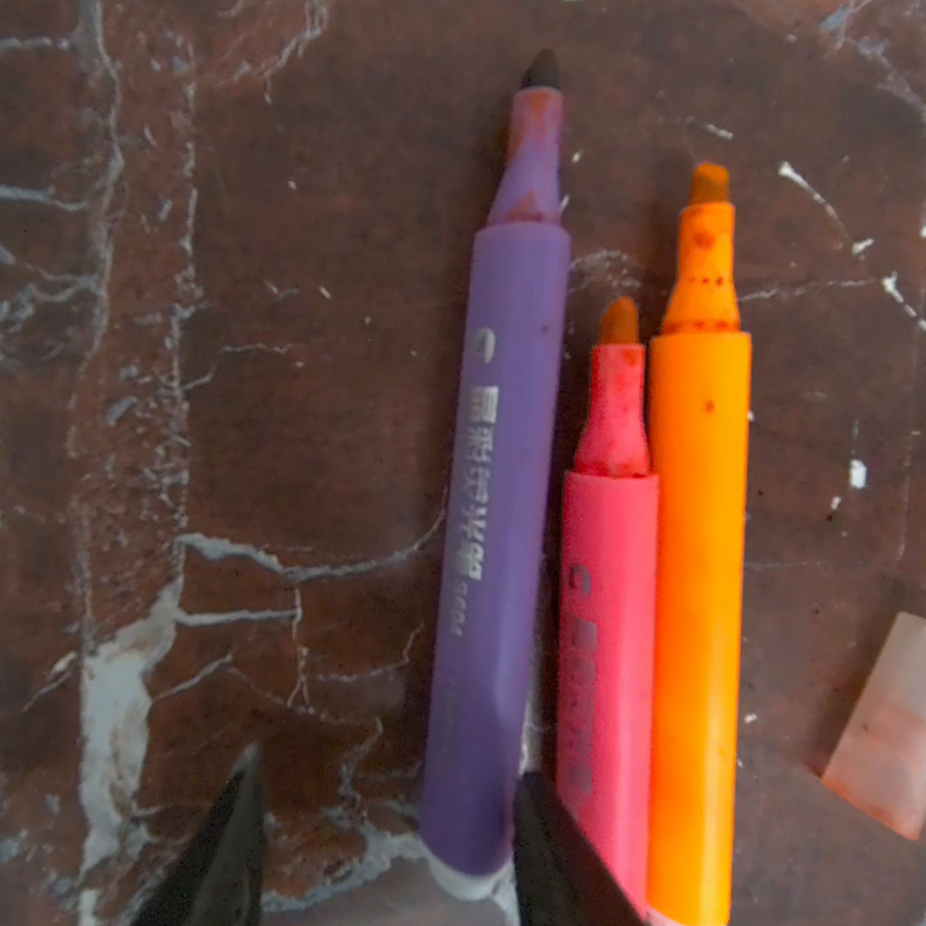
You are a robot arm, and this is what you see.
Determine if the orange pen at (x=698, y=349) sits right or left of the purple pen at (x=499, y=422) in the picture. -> right
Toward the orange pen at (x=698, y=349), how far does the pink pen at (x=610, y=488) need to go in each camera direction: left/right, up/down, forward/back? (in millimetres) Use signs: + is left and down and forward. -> -15, -21, 2
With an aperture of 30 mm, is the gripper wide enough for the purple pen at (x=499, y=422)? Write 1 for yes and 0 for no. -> 1
